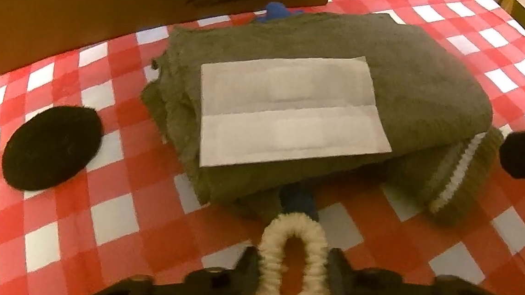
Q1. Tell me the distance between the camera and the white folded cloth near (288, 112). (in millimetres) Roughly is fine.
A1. 168 mm.

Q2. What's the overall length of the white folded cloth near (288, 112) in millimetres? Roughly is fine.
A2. 89 mm.

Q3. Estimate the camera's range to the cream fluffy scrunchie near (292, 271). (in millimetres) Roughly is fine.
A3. 165 mm.

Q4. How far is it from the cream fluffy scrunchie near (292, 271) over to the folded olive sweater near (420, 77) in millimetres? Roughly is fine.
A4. 131 mm.

